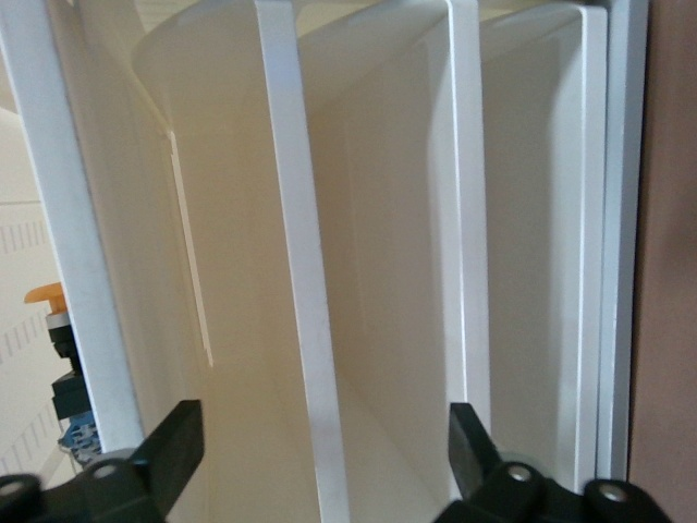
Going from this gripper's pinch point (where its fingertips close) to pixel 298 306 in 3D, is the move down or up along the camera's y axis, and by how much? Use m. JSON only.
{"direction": "up", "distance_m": 0.047}

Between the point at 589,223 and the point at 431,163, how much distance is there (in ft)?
0.262

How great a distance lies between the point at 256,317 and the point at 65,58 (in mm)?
390

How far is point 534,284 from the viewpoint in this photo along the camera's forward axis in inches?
9.23

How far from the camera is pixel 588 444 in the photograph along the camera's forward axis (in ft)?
0.711

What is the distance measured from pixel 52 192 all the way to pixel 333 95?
231mm

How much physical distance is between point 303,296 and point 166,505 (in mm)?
76

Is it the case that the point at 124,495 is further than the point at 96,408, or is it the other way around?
the point at 96,408

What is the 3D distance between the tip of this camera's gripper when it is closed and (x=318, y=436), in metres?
0.005

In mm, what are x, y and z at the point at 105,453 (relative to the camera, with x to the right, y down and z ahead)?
(-74, 56, 125)

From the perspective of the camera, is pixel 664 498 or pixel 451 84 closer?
pixel 451 84

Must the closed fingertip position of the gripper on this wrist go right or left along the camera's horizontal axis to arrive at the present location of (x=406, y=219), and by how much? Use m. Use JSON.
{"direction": "right", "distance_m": 0.039}

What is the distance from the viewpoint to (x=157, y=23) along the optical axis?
161mm

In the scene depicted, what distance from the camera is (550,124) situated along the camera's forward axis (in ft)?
0.675

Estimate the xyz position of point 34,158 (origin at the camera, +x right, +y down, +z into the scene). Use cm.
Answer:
(-8.1, -2.8, 10.7)

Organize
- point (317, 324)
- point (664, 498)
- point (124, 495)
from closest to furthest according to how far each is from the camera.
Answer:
point (124, 495)
point (317, 324)
point (664, 498)

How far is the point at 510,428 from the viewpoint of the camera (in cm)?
27.7

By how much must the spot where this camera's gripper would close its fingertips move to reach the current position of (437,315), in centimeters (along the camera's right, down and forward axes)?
(5.1, -3.9, 3.7)

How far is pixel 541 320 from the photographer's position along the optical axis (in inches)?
9.17

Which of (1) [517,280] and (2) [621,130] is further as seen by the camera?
(1) [517,280]

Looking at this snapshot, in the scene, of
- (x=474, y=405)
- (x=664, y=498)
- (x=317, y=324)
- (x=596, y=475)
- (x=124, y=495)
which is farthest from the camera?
(x=596, y=475)

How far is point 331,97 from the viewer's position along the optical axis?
0.314m

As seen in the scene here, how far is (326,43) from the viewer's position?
19.7 cm

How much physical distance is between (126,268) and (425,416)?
0.177 m

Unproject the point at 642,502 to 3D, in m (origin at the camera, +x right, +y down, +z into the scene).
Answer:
(0.065, 0.053, 0.094)

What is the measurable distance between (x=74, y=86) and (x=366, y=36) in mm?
124

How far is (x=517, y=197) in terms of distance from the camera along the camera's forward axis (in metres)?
0.237
